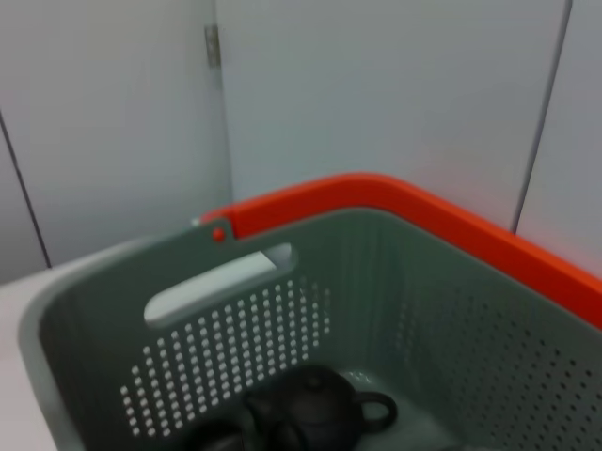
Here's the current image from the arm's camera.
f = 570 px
By how much does the camera's distance to the surface at [466, 276] exceed its distance to the surface at [84, 351]?
(a) 2.8 centimeters
(b) 12.6 centimeters
(c) 5.9 centimeters
c
By how much does the camera's distance to the surface at [404, 373] exceed its distance to the surface at [574, 392]?
(a) 7.0 centimeters
(b) 12.9 centimeters
(c) 43.9 centimeters
(d) 23.8 centimeters
b
By how much does the camera's distance to the surface at [460, 135] exceed its distance to the surface at [582, 211]?
(a) 11.4 centimeters
(b) 5.9 centimeters
b
Depth of the surface at [473, 152] from the viewer?
(a) 37.0 centimeters
(b) 21.5 centimeters
a
The surface at [582, 211] to the surface at [466, 276], how far?
(a) 16.9 centimeters
(b) 8.8 centimeters
b
